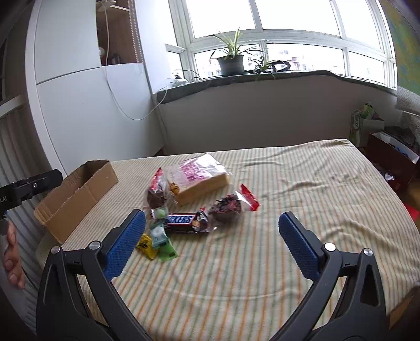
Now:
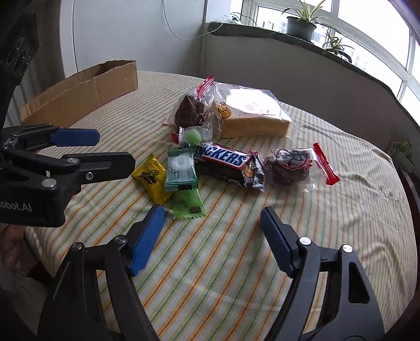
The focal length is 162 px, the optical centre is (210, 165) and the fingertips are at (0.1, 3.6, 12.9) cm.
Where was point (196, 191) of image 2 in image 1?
[169, 244]
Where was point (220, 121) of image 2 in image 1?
[174, 197]
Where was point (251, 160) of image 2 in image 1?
[197, 216]
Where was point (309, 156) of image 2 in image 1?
[235, 198]
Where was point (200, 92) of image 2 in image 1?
[154, 185]
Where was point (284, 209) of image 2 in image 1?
[226, 238]
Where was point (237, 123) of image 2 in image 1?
[186, 193]
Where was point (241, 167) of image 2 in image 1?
[190, 223]
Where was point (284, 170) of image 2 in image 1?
[219, 214]
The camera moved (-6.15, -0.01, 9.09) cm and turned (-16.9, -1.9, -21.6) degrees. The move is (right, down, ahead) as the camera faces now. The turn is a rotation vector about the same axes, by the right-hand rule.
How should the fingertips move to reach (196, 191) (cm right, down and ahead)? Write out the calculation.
In image 1: (169, 244)
Lens distortion: too large to triangulate
Depth by eye ~ 12.8 cm
Right of the camera = (x - centre x) * depth / focal length = (196 - 210) * 12.8 / 162 = -1.1 cm
Down from the camera = (y - centre y) * depth / focal length = (191 - 165) * 12.8 / 162 = 2.1 cm
Offset = (right, down, depth) - fingertips = (-1.1, 2.1, 12.8) - (0.1, 3.6, 12.9) = (-1.2, -1.5, -0.1) cm
Is that point where the fingertips would close? maybe
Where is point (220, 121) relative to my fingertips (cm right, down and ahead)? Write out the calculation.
In image 1: (174, 197)
Lens distortion: small
Without the rotation = (174, 197) rotated by (16.9, 1.9, 21.6) degrees = (179, 135)
Disparity in x = 179 - 220 = -41 px
Pixels from centre = 179 - 210 = -31 px
Depth = (focal length * move right - pixels from centre * move ahead) / disparity = (162 * (-6.15) - (-31) * 9.09) / (-41) = (-996.3 - (-281.79)) / (-41) = -714.51 / (-41) = 17.4 cm
Right of the camera ~ 1.1 cm
Down from the camera ~ -4.9 cm
Offset = (right, down, depth) - fingertips = (1.1, -4.9, 17.4) - (0.1, 3.6, 12.9) = (1.0, -8.5, 4.5) cm
Is that point where the fingertips would close? no
